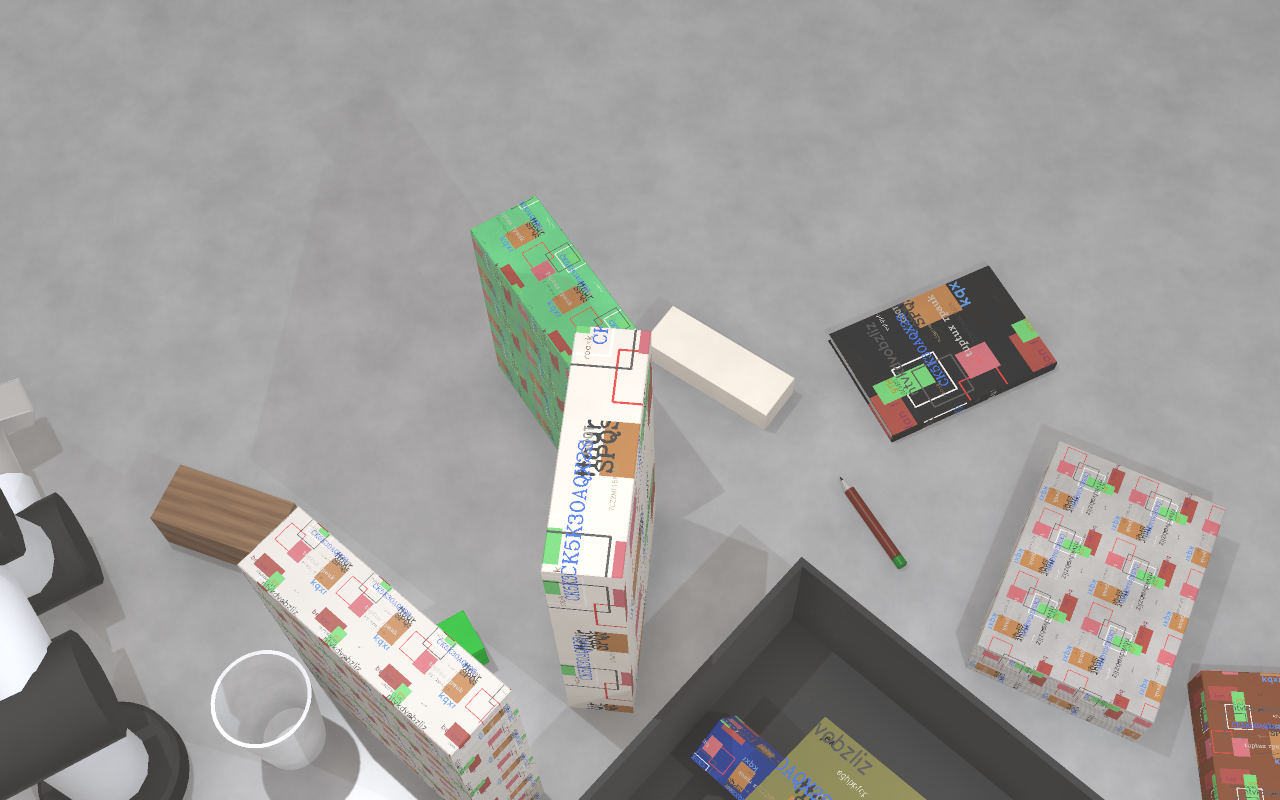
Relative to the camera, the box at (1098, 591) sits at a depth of 1.21 m.
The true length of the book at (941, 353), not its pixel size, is 0.18 m.
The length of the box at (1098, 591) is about 0.21 m.
